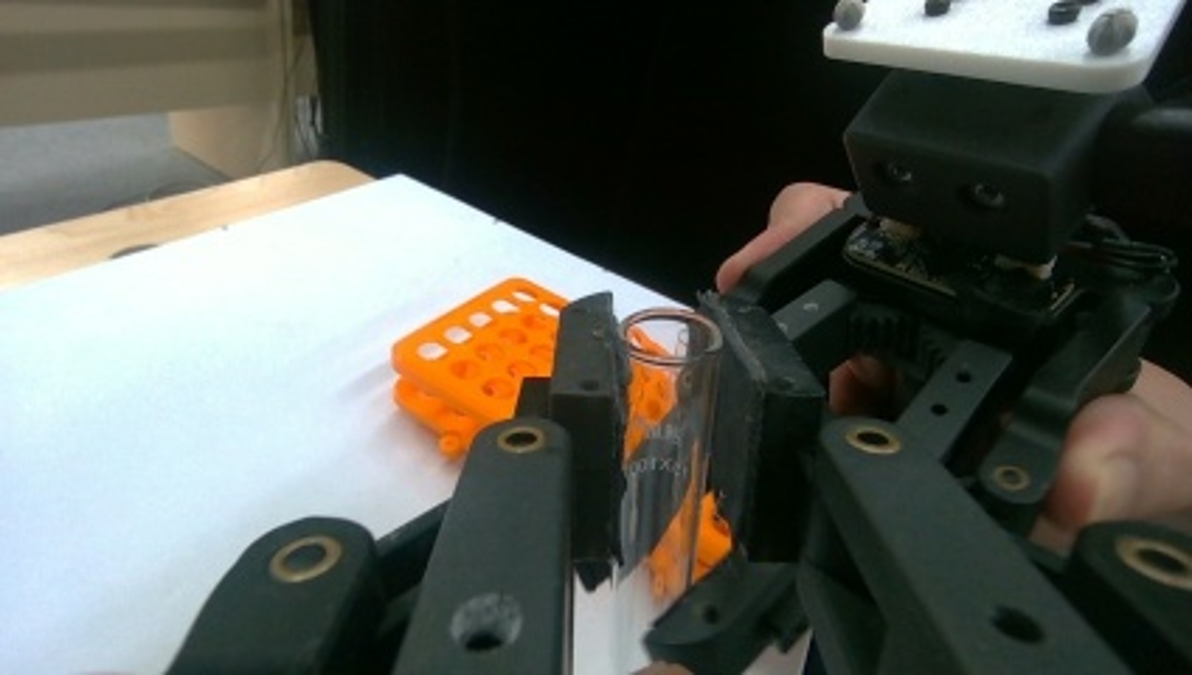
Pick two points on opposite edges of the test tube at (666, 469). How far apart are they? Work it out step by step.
True size: about 4.7 cm
Endpoints: (662, 610), (672, 309)
Size in pixels = sqrt((672 - 662)^2 + (610 - 309)^2) = 301 px
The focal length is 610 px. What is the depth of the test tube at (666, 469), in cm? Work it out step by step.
Depth = focal length * true size / size in pixels = 610 * 4.7 / 301 = 9.5 cm
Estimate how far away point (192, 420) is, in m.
0.33
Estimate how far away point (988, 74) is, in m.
0.10
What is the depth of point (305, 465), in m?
0.32
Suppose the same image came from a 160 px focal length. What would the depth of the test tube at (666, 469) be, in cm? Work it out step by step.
Depth = focal length * true size / size in pixels = 160 * 4.7 / 301 = 2.5 cm
